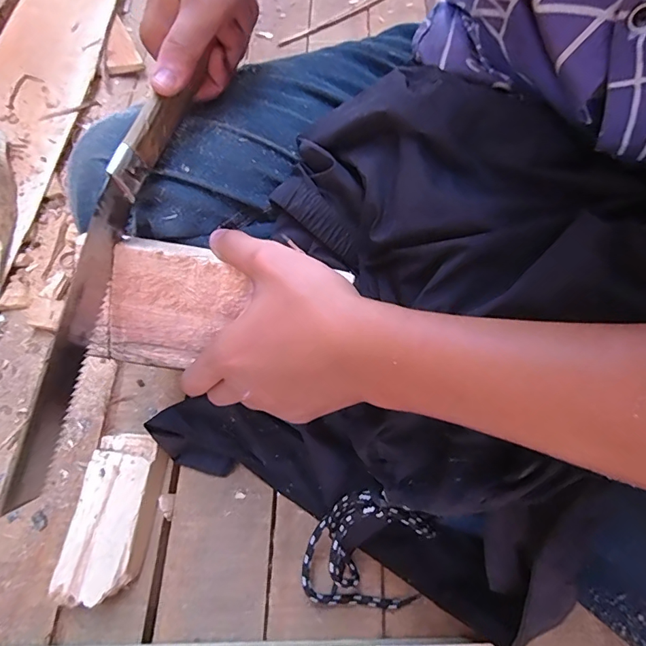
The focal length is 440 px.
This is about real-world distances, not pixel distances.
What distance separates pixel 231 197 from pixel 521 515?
0.240 m

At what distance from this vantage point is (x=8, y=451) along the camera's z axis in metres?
0.394

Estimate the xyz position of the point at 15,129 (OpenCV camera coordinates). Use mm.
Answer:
(-369, -232, 532)

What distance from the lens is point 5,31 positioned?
60.6 centimetres

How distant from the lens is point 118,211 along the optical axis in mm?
253

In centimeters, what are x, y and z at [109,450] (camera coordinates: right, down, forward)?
(-17.7, 10.6, 36.9)

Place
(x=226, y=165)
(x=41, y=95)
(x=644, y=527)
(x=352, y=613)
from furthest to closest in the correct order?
(x=41, y=95)
(x=352, y=613)
(x=226, y=165)
(x=644, y=527)

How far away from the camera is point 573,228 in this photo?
22.0 centimetres

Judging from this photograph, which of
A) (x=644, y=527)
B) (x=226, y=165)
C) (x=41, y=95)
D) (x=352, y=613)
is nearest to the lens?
(x=644, y=527)

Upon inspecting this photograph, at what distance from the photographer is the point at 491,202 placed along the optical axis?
0.771 feet

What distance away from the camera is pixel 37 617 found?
33.8 cm

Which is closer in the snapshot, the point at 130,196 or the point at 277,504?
the point at 130,196

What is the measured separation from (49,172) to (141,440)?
35.0 centimetres

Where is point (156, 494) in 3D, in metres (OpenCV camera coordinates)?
(-0.139, 0.143, 0.370)

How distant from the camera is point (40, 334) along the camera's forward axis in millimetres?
441

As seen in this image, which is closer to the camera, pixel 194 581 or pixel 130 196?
pixel 130 196

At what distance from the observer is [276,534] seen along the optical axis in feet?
1.178

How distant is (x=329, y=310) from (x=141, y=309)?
12.8 centimetres

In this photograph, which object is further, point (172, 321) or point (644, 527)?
point (172, 321)

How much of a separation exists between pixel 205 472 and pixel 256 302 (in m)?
0.207

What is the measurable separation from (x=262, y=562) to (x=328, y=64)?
0.381m

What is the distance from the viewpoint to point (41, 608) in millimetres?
341

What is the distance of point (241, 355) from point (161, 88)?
153 millimetres
